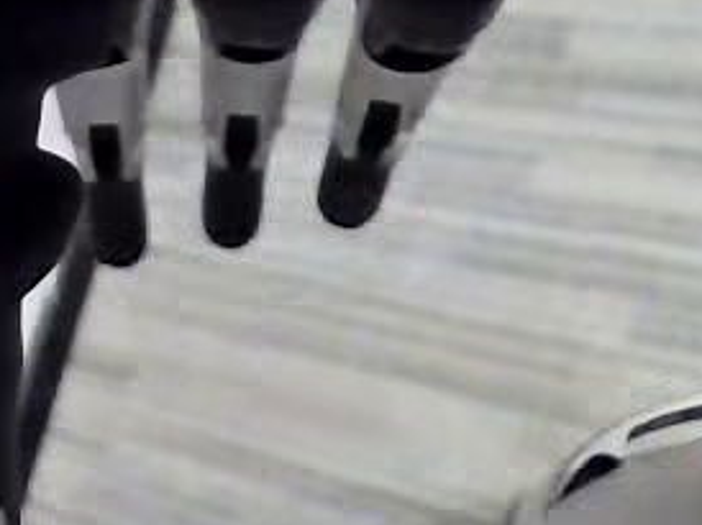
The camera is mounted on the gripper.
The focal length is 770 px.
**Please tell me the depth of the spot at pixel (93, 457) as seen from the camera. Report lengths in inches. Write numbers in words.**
Twenty-five inches.

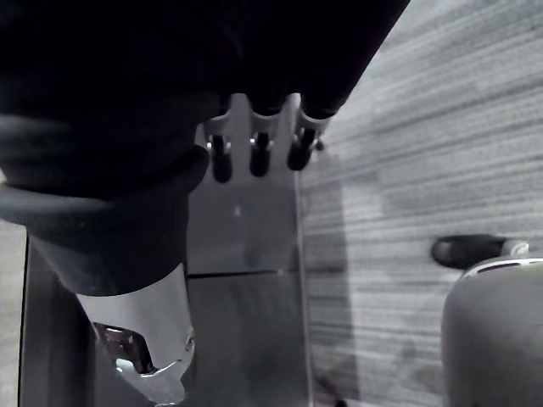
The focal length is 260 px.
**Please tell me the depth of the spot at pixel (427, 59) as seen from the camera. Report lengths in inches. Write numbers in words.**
Twenty-two inches.

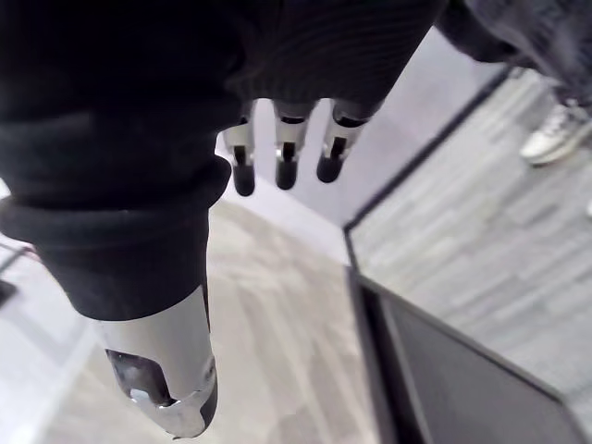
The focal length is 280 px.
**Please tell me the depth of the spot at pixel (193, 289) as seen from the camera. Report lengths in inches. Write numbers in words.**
Three inches.

